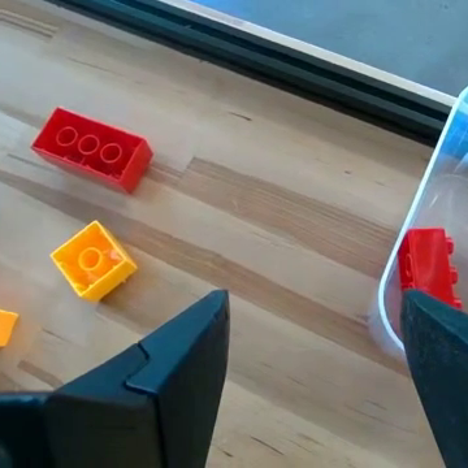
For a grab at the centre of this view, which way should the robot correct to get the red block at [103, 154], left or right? left
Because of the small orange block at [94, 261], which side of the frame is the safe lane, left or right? right
